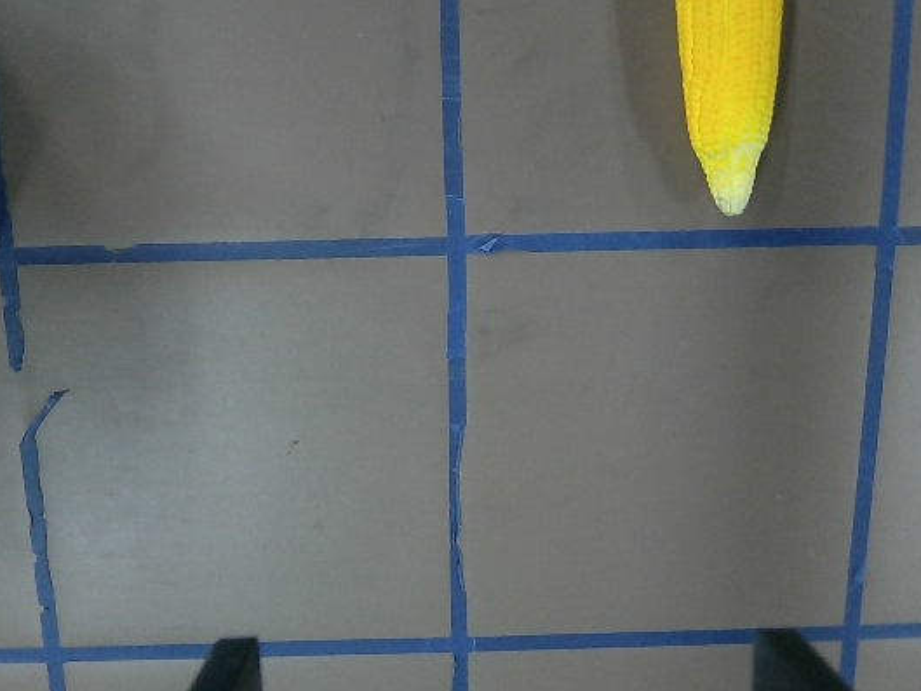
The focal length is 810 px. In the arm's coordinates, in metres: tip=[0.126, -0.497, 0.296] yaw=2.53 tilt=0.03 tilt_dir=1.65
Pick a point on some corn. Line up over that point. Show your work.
Corn: at (728, 65)
Spot straight below the gripper: (457, 396)
Gap right in the picture ~ 0.130 m
Gap up in the picture ~ 0.165 m
Picture right, in the arm's axes = (cos(yaw), sin(yaw)) = (cos(2.53), sin(2.53)) = (-0.819, 0.574)
Picture up, in the arm's axes = (-sin(yaw), cos(yaw)) = (-0.574, -0.819)
Move = gap right * picture right + gap up * picture up = 0.130 * (-0.819, 0.574) + 0.165 * (-0.574, -0.819) = (-0.201, -0.061) m
New position = tip + move = (0.126, -0.497) + (-0.201, -0.061) = (-0.075, -0.558) m
Length of the move = sqrt((-0.201)**2 + (-0.061)**2) = 0.210 m
Lined up already (within 0.02 m)? 0.210 >= 0.02, so no
